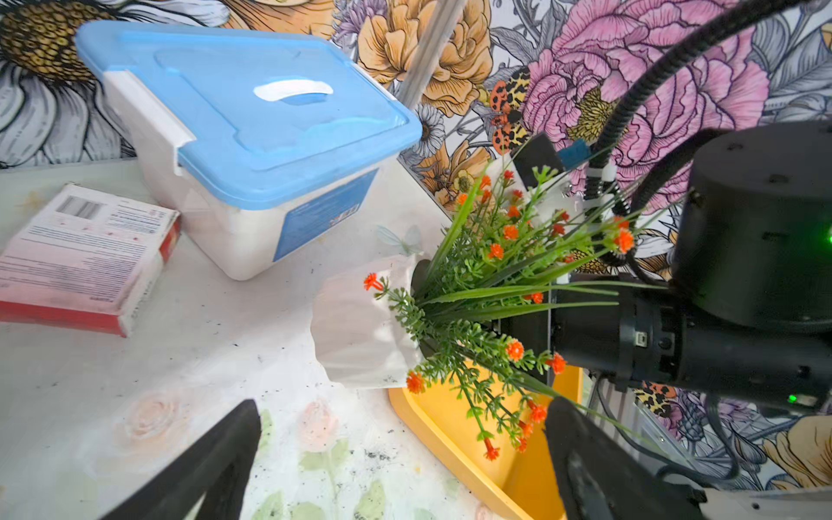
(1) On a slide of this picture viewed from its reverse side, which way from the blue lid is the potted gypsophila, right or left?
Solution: left
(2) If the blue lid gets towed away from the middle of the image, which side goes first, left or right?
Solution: left
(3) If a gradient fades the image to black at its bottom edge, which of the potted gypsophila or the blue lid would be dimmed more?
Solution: the potted gypsophila
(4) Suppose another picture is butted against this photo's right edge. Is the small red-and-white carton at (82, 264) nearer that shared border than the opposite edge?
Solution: no
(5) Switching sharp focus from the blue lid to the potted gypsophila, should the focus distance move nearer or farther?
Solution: nearer
